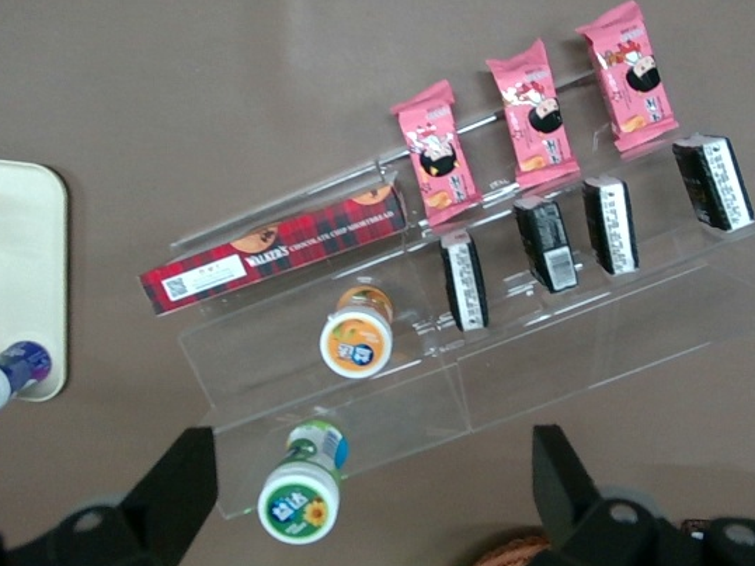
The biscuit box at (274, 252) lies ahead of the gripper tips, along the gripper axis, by 12.4 inches.
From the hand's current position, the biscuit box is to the left.
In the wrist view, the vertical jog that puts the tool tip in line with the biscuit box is 0.3 inches up.
